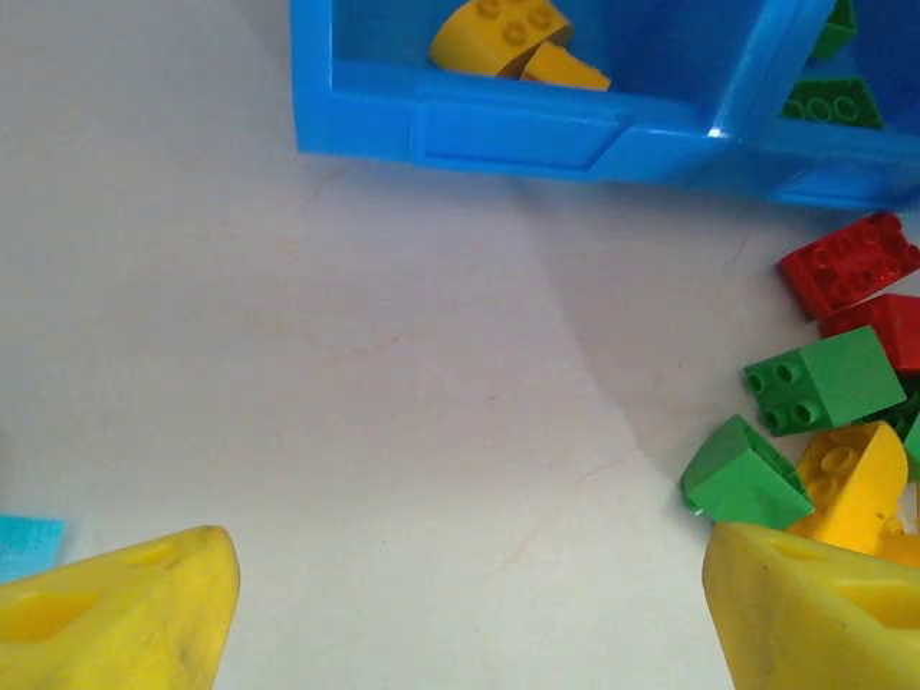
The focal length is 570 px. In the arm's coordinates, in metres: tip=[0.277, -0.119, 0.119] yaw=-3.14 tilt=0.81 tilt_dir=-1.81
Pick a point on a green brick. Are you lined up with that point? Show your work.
Green brick: pixel (831, 381)
Going straight down, the gripper lands at: (393, 547)
Gap right in the picture ≈ 0.158 m
Gap up in the picture ≈ 0.057 m
Picture right, in the arm's axes = (cos(yaw), sin(yaw)) = (cos(-3.14), sin(-3.14)) = (-1.000, -0.002)
Picture up, in the arm's axes = (-sin(yaw), cos(yaw)) = (0.002, -1.000)
Move = gap right × picture right + gap up × picture up = 0.158 × (-1.000, -0.002) + 0.057 × (0.002, -1.000) = (-0.158, -0.057) m
New position = tip + move = (0.277, -0.119) + (-0.158, -0.057) = (0.119, -0.176) m
Distance to move = √((-0.158)² + (-0.057)²) = 0.168 m
Lined up (within 0.02 m)? 0.168 ≥ 0.02, so no
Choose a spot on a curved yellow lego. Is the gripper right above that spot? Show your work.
Curved yellow lego: pixel (490, 36)
Going straight down, the gripper lands at: (393, 547)
Gap right in the picture ≈ 0.029 m
Gap up in the picture ≈ 0.199 m
Picture right, in the arm's axes = (cos(yaw), sin(yaw)) = (cos(-3.14), sin(-3.14)) = (-1.000, -0.002)
Picture up, in the arm's axes = (-sin(yaw), cos(yaw)) = (0.002, -1.000)
Move = gap right × picture right + gap up × picture up = 0.029 × (-1.000, -0.002) + 0.199 × (0.002, -1.000) = (-0.029, -0.199) m
New position = tip + move = (0.277, -0.119) + (-0.029, -0.199) = (0.248, -0.318) m
Distance to move = √((-0.029)² + (-0.199)²) = 0.201 m
Lined up (within 0.02 m)? 0.201 ≥ 0.02, so no
